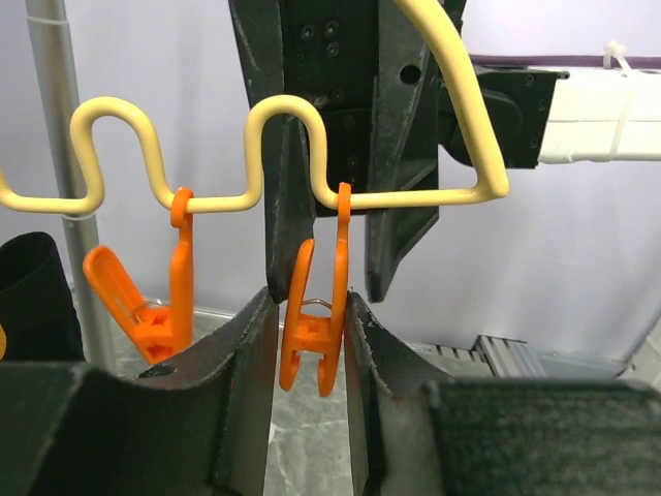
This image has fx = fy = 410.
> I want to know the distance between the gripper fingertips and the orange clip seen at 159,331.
2.1 inches
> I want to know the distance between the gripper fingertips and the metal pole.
12.5 inches
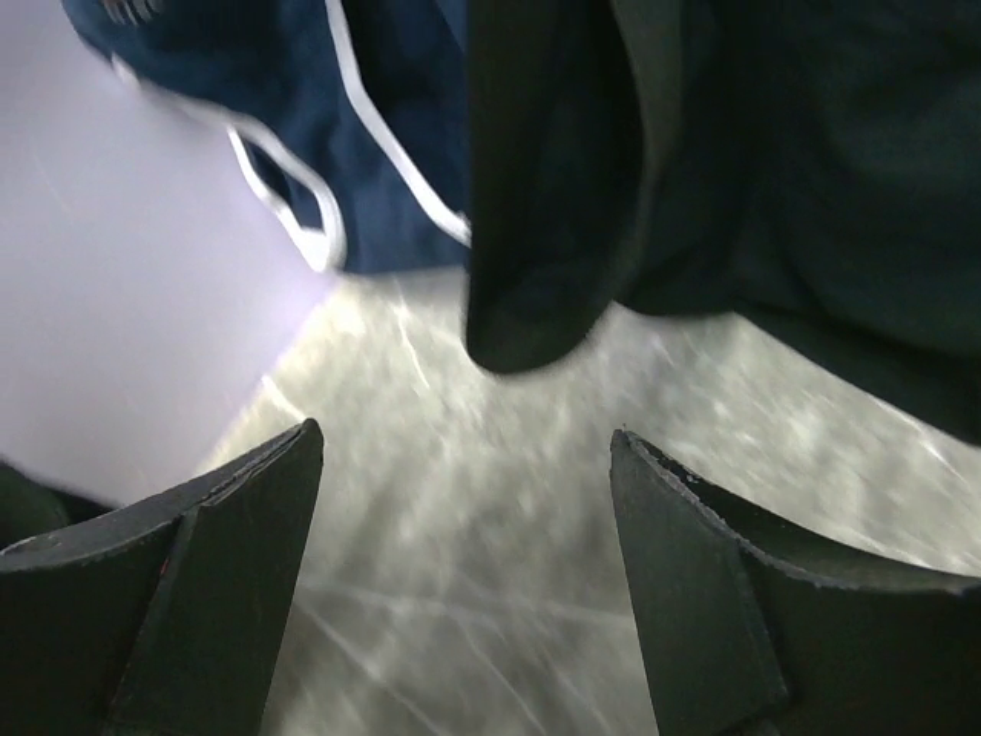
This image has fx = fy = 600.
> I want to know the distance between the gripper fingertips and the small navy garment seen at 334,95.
6.6 inches
